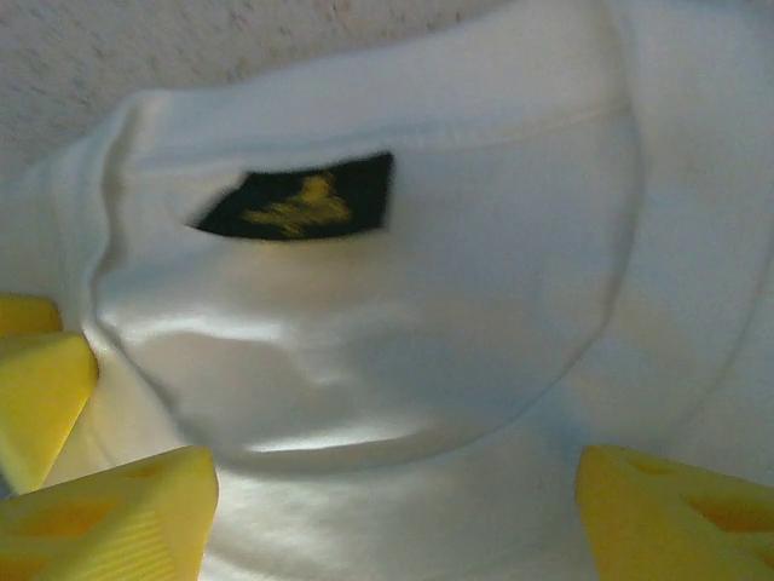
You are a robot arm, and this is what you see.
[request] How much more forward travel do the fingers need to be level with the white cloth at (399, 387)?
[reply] ~1.3in
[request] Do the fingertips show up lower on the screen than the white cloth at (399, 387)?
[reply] yes
